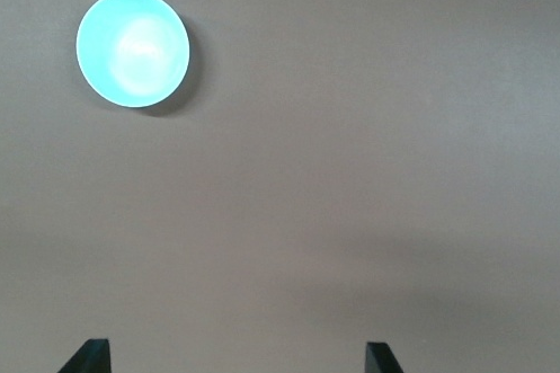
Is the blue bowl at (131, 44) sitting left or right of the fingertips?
Left.

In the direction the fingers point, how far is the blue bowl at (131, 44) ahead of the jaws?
0.358 m.

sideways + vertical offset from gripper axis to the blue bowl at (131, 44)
Left by 0.145 m, up by 0.190 m.

